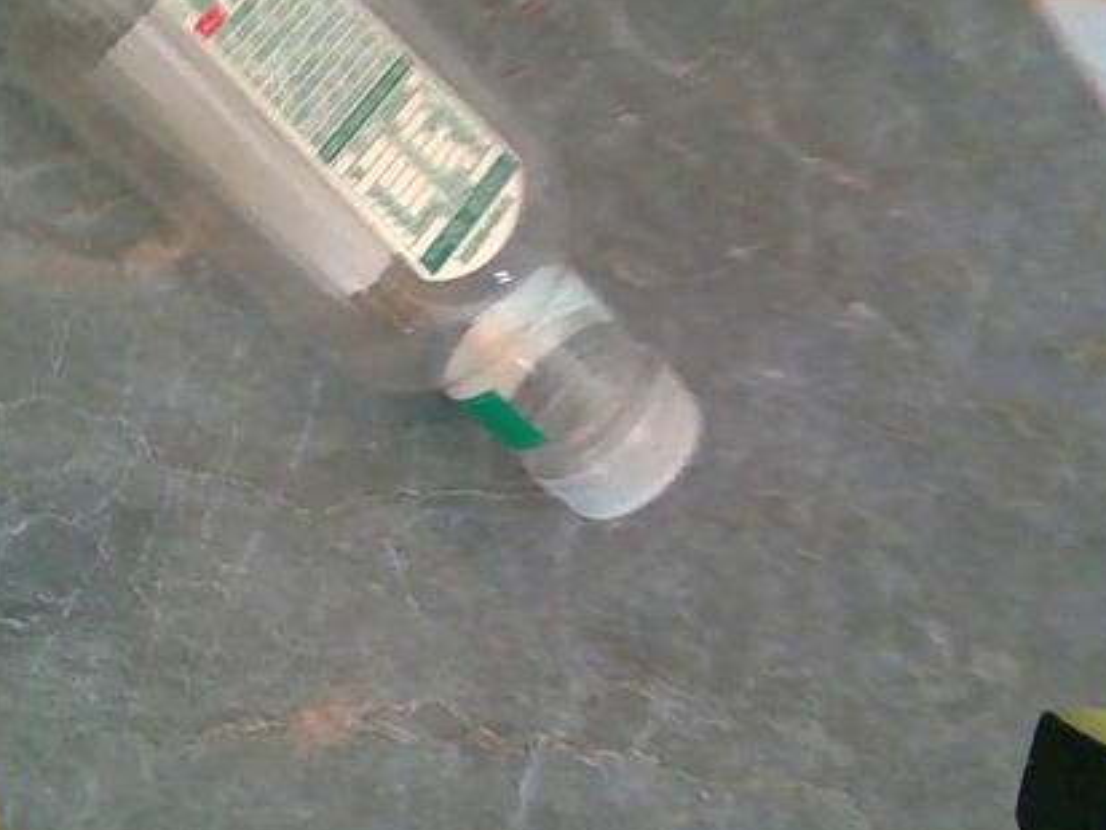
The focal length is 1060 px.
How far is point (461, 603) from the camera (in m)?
0.26
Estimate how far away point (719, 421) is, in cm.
30.6
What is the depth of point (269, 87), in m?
0.18
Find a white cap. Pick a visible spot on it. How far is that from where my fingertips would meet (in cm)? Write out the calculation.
Where the fingertips would meet: at (501, 769), depth ≈ 9.4 cm
White cap: at (627, 472), depth ≈ 23.4 cm
Ahead = object depth - fingertip depth = 23.4 - 9.4 = 14.0 cm
Right of the fingertips ≈ 3.0 cm
Down from the fingertips ≈ -1.4 cm
Distance = sqrt(ahead^2 + right^2 + down^2) = sqrt(14.0^2 + 3.0^2 + (-1.4)^2) = 14.4 cm
